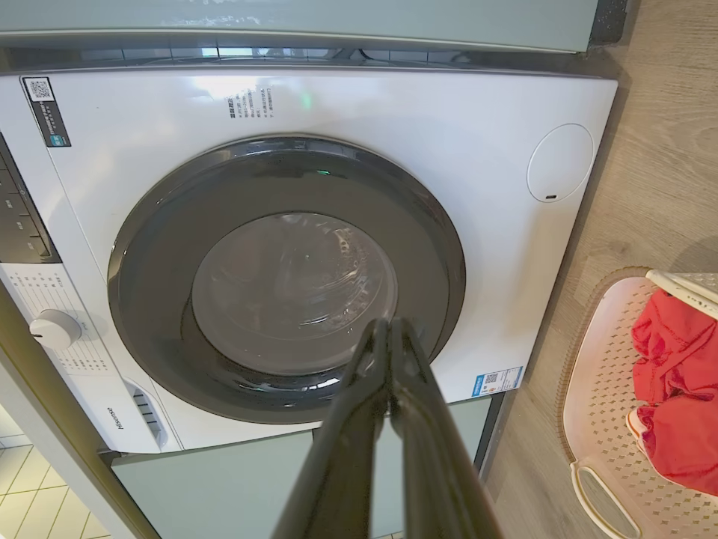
> How far back from the lens is point (431, 195)?
around 46.6 cm
> How far is point (458, 39) located from point (66, 115)?
around 44.6 cm
> Find the real distance, not the image one, between point (449, 333) and point (431, 195).
around 25.5 cm
> Is point (458, 39) nearer the camera than point (143, 409) is? Write 1 for yes and 0 for no.
1
> 70 cm: is point (66, 115) farther than that from the camera? Write 1 for yes and 0 for no.
0
> Which of these two is further from the camera: point (467, 184), point (548, 281)?
point (548, 281)
> Give me the range from the camera to point (449, 333).
around 61.0 cm
